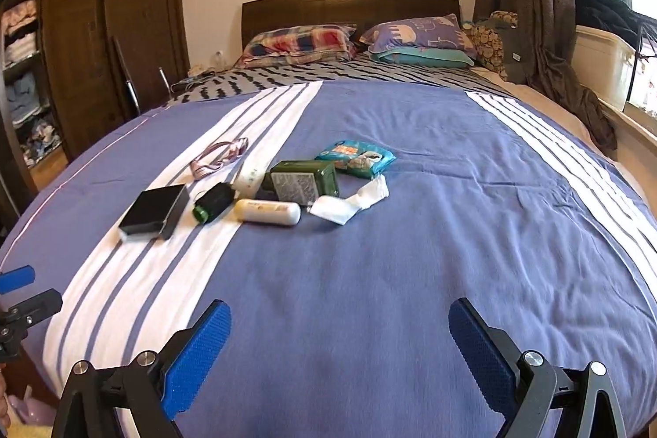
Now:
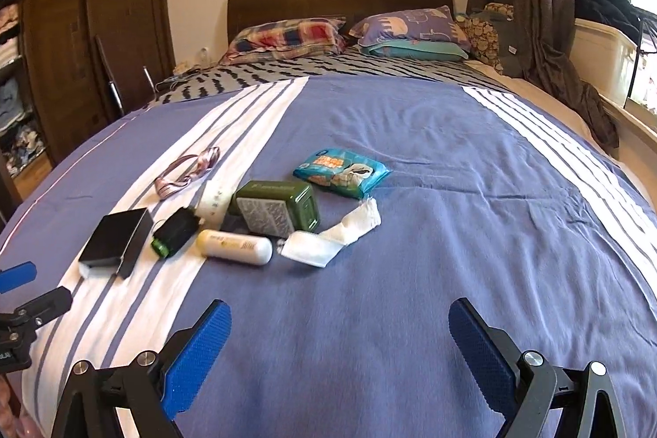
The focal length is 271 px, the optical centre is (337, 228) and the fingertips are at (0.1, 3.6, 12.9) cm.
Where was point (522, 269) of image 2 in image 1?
[508, 236]
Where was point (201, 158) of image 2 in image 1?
[232, 146]
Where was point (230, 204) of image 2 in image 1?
[263, 180]
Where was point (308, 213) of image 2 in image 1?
[331, 185]
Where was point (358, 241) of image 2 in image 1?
[370, 208]
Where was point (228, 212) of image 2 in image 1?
[261, 186]
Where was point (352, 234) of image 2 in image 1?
[366, 202]
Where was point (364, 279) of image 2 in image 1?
[374, 238]
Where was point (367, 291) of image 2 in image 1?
[378, 243]
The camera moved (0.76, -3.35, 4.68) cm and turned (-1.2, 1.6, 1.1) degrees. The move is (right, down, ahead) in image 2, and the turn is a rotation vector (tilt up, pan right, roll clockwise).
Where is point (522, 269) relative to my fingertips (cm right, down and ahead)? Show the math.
Same point in image 1: (508, 236)
Lens distortion: too large to triangulate
Depth by eye ≈ 17.9 cm
Right of the camera ≈ 14.9 cm
Down from the camera ≈ 3.3 cm
From the fingertips = (right, down, depth) - fingertips = (14.9, 3.3, 17.9) - (0.1, 3.6, 12.9) = (14.8, -0.3, 5.0) cm
Between the fingers? no
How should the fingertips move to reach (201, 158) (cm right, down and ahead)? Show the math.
Same point in image 1: (232, 146)
Lens distortion: too large to triangulate
Depth by eye ≈ 29.1 cm
Right of the camera ≈ -16.4 cm
Down from the camera ≈ -8.4 cm
From the fingertips = (right, down, depth) - fingertips = (-16.4, -8.4, 29.1) - (0.1, 3.6, 12.9) = (-16.5, -12.0, 16.2) cm
Between the fingers? no
